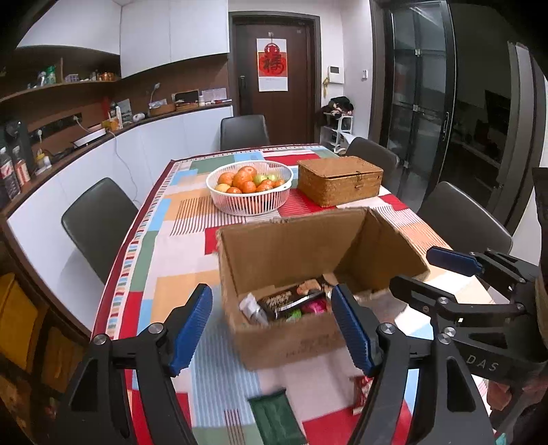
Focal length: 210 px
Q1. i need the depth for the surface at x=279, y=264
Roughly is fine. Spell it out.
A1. Thirty-three centimetres.

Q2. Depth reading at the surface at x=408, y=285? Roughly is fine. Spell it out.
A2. Twelve centimetres.

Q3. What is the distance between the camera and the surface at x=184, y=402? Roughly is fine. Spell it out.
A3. Twenty-one centimetres.

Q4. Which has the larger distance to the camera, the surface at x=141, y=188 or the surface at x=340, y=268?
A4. The surface at x=141, y=188.

